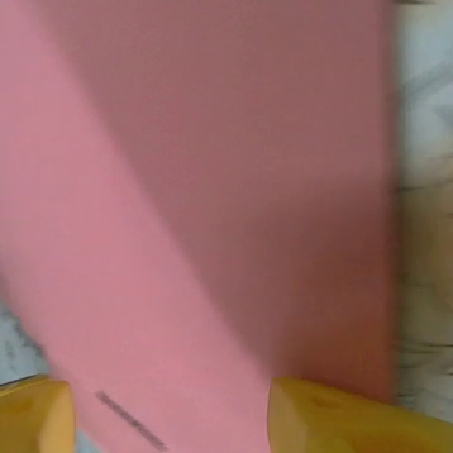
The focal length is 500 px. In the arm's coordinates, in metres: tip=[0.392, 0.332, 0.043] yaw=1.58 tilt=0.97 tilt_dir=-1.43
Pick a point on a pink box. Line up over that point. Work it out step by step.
Pink box: pixel (146, 101)
Where the gripper would land: (250, 355)
Gap right in the picture ≈ -0.033 m
Gap up in the picture ≈ 0.046 m
Picture right, in the arm's axes = (cos(yaw), sin(yaw)) = (cos(1.58), sin(1.58)) = (-0.009, 1.000)
Picture up, in the arm's axes = (-sin(yaw), cos(yaw)) = (-1.000, -0.009)
Move = gap right × picture right + gap up × picture up = -0.033 × (-0.009, 1.000) + 0.046 × (-1.000, -0.009) = (-0.046, -0.033) m
Target = tip + move = (0.392, 0.332) + (-0.046, -0.033) = (0.346, 0.299) m
Distance to move = √((-0.046)² + (-0.033)²) = 0.057 m
Lined up before moving (within 0.02 m)? 0.057 ≥ 0.02, so no
